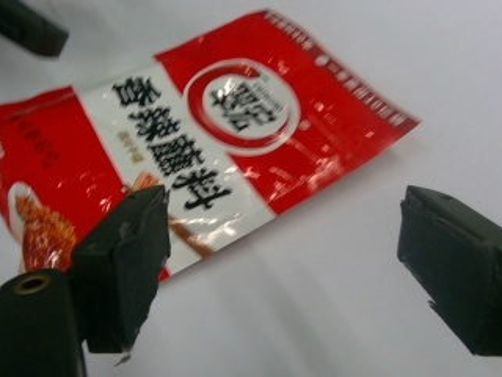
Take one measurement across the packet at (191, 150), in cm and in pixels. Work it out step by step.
Actual span ≈ 21.9 cm
Endpoints: (2, 213), (372, 91)
Span in the image = √((372 - 2)² + (213 - 91)²) = 390 px
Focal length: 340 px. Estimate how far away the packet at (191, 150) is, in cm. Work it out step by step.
Distance from the camera = focal length × actual span / span in the image = 340 × 21.9 / 390 = 19.1 cm
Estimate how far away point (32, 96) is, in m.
0.223
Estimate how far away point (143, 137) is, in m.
0.199
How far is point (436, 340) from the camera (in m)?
0.160
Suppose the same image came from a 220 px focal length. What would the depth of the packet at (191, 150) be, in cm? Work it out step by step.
Distance from the camera = focal length × actual span / span in the image = 220 × 21.9 / 390 = 12.4 cm
